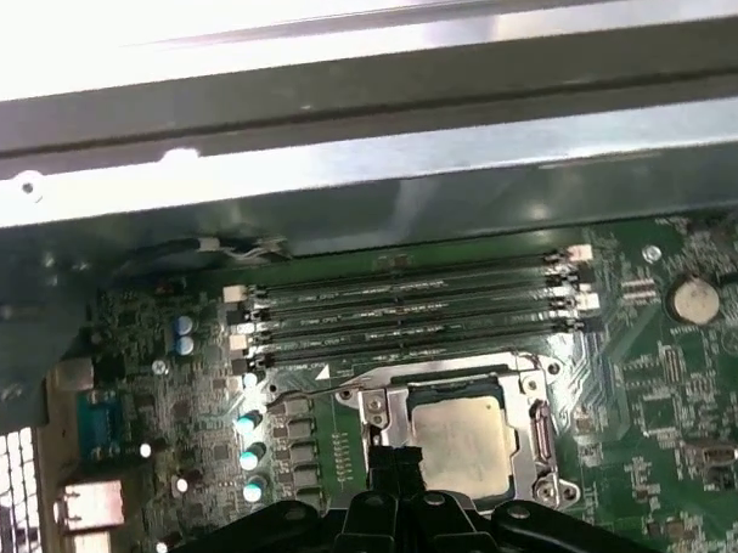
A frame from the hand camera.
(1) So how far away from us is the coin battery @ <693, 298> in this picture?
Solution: The camera depth at the coin battery @ <693, 298> is 8.4 inches.
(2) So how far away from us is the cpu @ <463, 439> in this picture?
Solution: The camera depth at the cpu @ <463, 439> is 8.1 inches.
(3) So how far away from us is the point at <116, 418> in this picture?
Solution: The camera depth at the point at <116, 418> is 8.3 inches.
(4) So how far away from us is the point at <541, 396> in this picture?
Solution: The camera depth at the point at <541, 396> is 8.3 inches.
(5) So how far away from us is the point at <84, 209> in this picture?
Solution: The camera depth at the point at <84, 209> is 2.8 inches.
